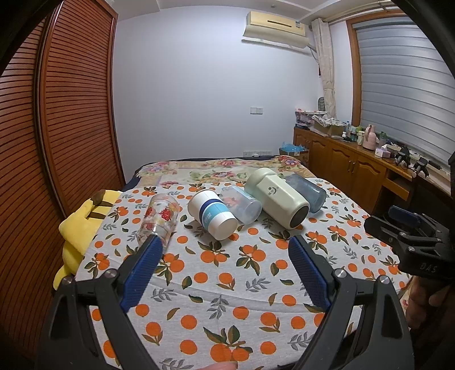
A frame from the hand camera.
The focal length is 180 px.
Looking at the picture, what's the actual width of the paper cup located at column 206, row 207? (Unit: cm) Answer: The paper cup located at column 206, row 207: about 5.5 cm.
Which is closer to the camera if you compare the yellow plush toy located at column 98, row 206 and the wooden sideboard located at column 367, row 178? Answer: That would be the yellow plush toy.
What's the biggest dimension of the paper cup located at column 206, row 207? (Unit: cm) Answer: About 10.0 cm.
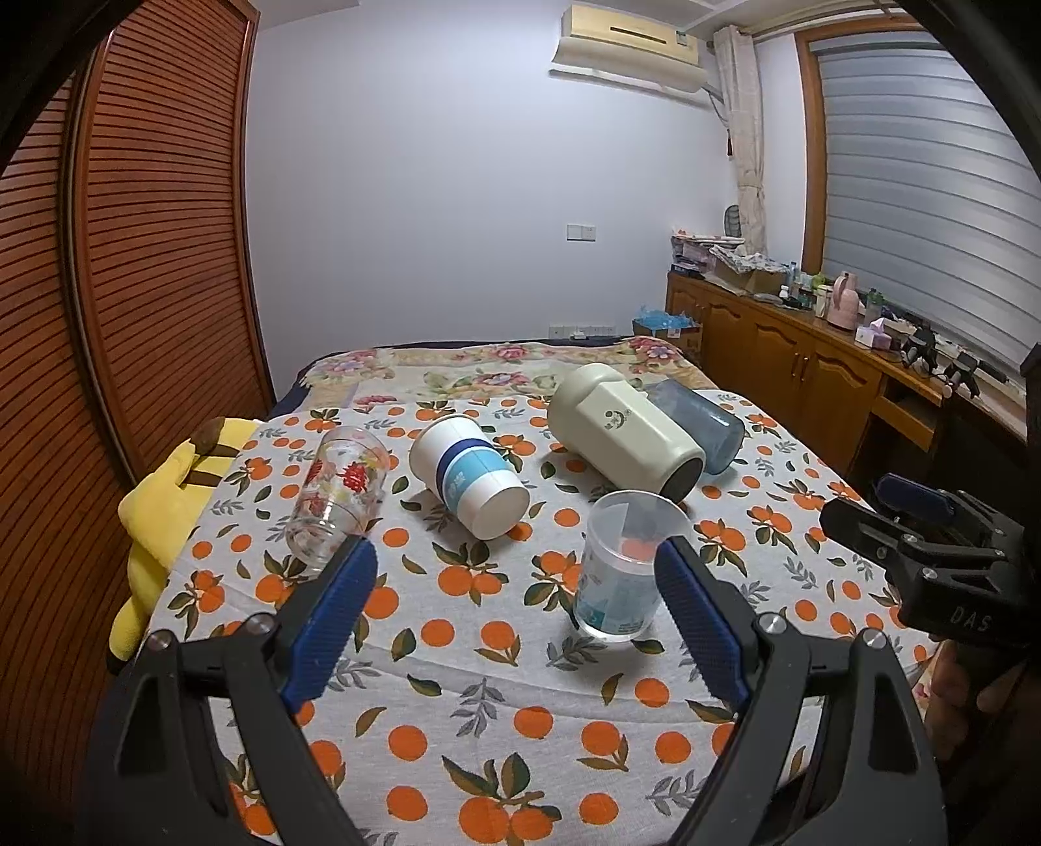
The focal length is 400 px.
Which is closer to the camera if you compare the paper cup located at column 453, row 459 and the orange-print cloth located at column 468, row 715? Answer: That would be the orange-print cloth.
